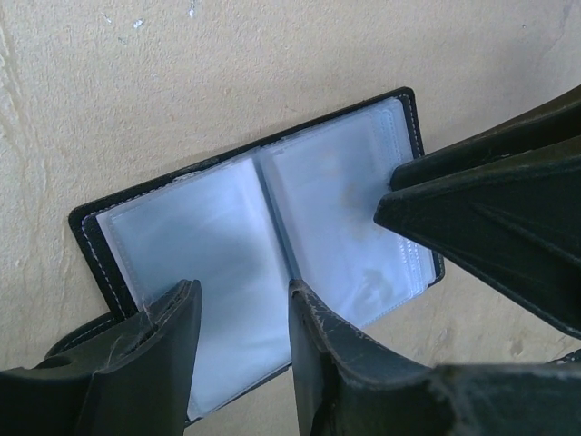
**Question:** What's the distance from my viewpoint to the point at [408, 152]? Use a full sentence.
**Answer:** The point at [408, 152] lies at roughly 7.3 inches from the camera.

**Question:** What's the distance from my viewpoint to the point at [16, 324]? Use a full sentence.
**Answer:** The point at [16, 324] lies at roughly 5.1 inches from the camera.

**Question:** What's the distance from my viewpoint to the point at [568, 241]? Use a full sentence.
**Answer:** The point at [568, 241] lies at roughly 5.0 inches from the camera.

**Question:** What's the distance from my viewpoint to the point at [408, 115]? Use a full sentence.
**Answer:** The point at [408, 115] lies at roughly 7.3 inches from the camera.

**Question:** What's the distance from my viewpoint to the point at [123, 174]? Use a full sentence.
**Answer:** The point at [123, 174] lies at roughly 5.4 inches from the camera.

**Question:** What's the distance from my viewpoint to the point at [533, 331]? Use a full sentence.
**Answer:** The point at [533, 331] lies at roughly 11.0 inches from the camera.

